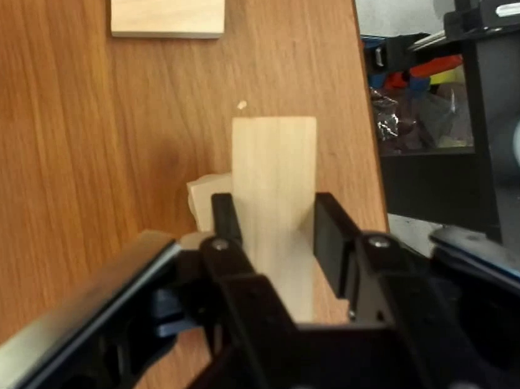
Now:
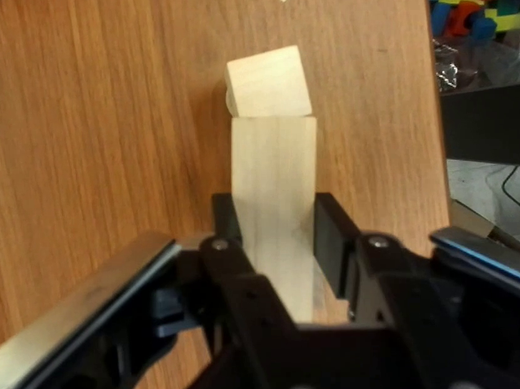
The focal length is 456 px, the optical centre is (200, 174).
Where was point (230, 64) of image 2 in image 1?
[193, 186]
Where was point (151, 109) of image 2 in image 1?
[116, 211]
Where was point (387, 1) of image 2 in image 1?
[334, 109]
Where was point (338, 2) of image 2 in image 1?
[290, 110]
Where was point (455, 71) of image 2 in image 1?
[396, 121]
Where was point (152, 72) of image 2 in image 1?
[116, 176]
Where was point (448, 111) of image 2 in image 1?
[391, 171]
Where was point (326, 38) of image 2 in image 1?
hidden
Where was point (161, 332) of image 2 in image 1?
on the gripper
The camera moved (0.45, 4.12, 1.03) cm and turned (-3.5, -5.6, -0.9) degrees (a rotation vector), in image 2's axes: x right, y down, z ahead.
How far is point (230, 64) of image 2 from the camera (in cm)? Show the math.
Match in image 1: (193, 186)
Lens distortion: small
With the camera's turn undone = (193, 186) rotated by (3.5, 5.6, 0.9) degrees = (238, 158)
Shift in y = 158 - 64 = 94 px
Pixels from centre = 158 - 174 = -16 px
Depth = (focal length × move down - pixels from centre × move ahead) / shift = (456 × 4.12 - (-16) × 1.03) / 94 = (1878.72 - (-16.48)) / 94 = 1895.2 / 94 = 20.2 cm
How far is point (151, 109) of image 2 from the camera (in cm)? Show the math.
Match in image 1: (116, 211)
Lens distortion: small
With the camera's turn undone = (116, 211) rotated by (3.5, 5.6, 0.9) degrees = (161, 182)
Shift in y = 182 - 109 = 73 px
Pixels from centre = 182 - 174 = 8 px
Depth = (focal length × move down - pixels from centre × move ahead) / shift = (456 × 4.12 - 8 × 1.03) / 73 = (1878.72 - 8.24) / 73 = 1870.48 / 73 = 25.6 cm
